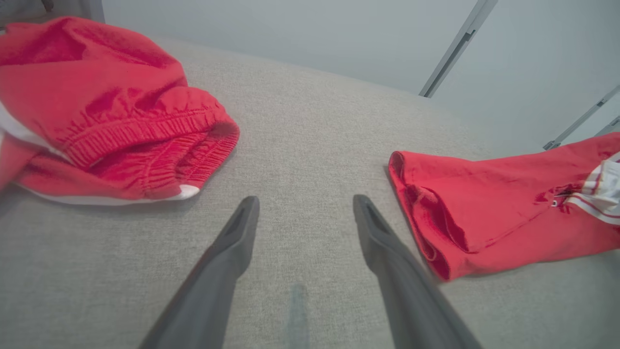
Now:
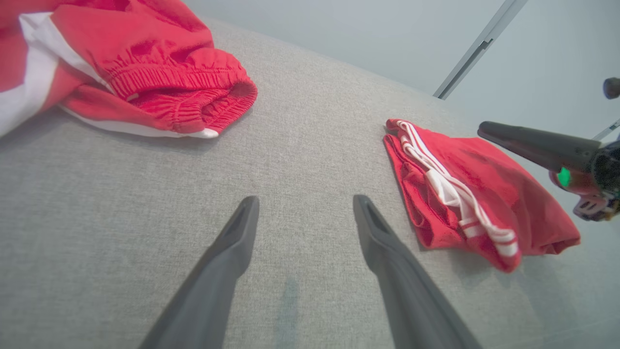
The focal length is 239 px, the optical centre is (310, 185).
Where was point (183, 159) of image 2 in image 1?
[162, 226]
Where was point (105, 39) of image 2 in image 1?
[55, 101]
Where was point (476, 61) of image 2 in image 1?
[461, 53]
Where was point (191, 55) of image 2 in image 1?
[160, 99]
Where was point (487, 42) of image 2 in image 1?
[470, 34]
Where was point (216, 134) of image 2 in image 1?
[196, 190]
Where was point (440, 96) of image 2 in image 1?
[426, 94]
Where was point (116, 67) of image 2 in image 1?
[71, 135]
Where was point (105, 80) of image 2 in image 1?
[60, 150]
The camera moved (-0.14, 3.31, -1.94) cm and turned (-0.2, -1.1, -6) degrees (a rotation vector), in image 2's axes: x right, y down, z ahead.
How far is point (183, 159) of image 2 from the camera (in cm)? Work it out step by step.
Match in image 1: (162, 226)
Lens distortion: small
Corrected for the turn = (162, 226) rotated by (0.2, 1.1, 6) degrees = (165, 209)
Disparity in y = 209 − 159 = 50 px
Pixels from centre = 209 − 185 = 24 px
Depth = (focal length × move down − pixels from centre × move ahead) / disparity = (239 × 3.31 − 24 × (-1.94)) / 50 = (791.09 − (-46.56)) / 50 = 837.65 / 50 = 16.8 cm
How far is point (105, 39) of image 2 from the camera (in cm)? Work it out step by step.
Match in image 1: (55, 101)
Lens distortion: too large to triangulate
Depth by eye ≈ 14.7 cm
